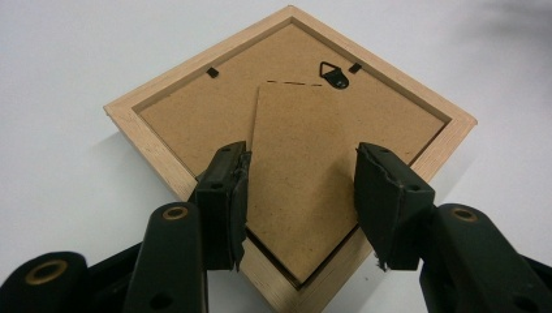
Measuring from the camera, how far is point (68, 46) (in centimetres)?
19.0

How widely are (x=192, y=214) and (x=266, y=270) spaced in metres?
0.039

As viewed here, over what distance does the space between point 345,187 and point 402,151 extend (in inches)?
1.58

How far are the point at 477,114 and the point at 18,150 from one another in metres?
0.259

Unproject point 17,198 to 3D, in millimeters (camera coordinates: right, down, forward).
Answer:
(-124, 20, 134)

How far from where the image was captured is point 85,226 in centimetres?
12.9

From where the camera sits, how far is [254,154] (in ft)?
0.335

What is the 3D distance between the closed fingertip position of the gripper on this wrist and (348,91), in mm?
50

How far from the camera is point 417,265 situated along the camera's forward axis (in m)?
0.073

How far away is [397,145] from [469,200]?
54mm

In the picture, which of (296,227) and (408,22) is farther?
(408,22)

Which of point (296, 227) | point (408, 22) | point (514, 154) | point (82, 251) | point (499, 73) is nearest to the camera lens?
point (296, 227)

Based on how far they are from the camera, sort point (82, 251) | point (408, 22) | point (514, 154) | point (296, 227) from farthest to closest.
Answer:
point (408, 22)
point (514, 154)
point (82, 251)
point (296, 227)

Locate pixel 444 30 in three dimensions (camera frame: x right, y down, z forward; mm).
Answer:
(127, -95, 211)

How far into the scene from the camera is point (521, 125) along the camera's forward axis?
166 mm

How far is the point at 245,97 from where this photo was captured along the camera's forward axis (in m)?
0.135

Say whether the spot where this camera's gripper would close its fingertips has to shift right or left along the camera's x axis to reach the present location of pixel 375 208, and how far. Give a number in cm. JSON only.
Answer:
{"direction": "right", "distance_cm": 1.9}

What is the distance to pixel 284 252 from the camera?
0.283 feet

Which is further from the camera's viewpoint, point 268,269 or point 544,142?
point 544,142

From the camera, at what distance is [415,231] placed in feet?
0.231

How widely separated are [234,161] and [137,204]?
7.5 centimetres

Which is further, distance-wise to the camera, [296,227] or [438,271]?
[296,227]

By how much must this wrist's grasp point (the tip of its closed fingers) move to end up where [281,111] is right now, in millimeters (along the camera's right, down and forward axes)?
(-7, -20, 5)

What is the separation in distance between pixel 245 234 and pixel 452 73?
0.180 m

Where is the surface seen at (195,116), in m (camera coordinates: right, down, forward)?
(-0.036, -0.018, 0.128)

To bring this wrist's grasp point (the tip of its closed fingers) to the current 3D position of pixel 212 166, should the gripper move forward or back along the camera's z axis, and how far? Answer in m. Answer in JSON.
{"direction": "back", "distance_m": 0.028}

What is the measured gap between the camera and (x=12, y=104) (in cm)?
16.3
